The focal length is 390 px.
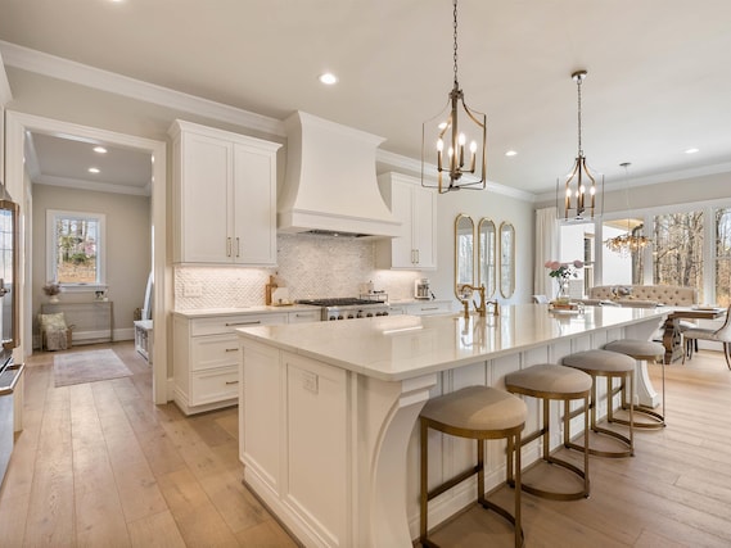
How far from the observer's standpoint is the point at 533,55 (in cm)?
293

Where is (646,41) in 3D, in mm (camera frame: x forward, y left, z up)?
(2718, -2023, 1669)

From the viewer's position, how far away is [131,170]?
6.23 meters

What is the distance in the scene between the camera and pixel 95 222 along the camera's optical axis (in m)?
7.17

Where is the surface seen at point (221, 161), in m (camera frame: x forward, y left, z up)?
(3.67, 1.33, 1.05)

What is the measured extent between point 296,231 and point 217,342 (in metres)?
1.42

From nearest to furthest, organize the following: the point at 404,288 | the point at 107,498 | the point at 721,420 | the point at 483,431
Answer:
the point at 483,431
the point at 107,498
the point at 721,420
the point at 404,288

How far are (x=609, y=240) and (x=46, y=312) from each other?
926 cm

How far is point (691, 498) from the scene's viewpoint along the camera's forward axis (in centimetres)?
199

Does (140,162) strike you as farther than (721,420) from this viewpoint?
Yes

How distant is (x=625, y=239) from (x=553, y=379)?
5.14m

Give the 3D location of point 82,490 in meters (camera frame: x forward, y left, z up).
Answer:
(2.21, 1.55, -1.20)

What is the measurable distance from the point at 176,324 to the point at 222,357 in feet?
1.86

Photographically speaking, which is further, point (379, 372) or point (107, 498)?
point (107, 498)

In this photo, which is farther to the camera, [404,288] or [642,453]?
[404,288]

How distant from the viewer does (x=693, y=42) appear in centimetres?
273

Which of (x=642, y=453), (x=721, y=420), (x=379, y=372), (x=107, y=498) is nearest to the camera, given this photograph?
(x=379, y=372)

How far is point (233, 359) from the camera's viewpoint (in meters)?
3.56

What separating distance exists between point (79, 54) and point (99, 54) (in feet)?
0.52

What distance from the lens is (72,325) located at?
676 cm

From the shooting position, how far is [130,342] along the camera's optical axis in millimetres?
7111

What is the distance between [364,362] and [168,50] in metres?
2.96

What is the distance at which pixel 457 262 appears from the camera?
20.5 ft
